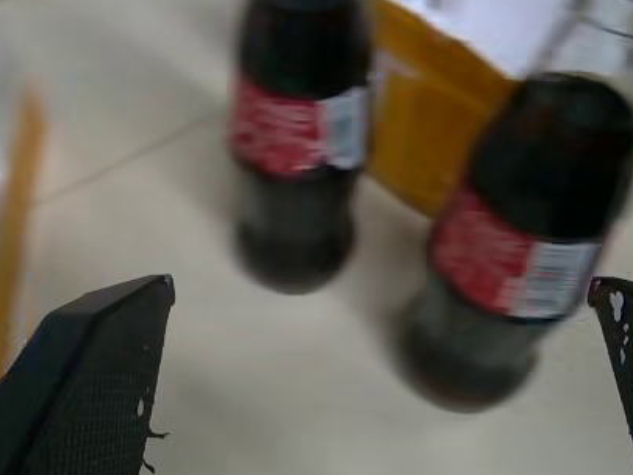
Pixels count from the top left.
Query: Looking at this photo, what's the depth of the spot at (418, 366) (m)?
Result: Approx. 0.249 meters
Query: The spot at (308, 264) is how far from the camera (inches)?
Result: Approx. 10.6 inches
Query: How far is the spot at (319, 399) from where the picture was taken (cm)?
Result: Approx. 24.6 centimeters
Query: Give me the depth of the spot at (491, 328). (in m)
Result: Approx. 0.205 meters
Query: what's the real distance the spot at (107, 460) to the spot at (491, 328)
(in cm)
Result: Approx. 15.5 centimeters
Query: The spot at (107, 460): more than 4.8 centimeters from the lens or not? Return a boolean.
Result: True
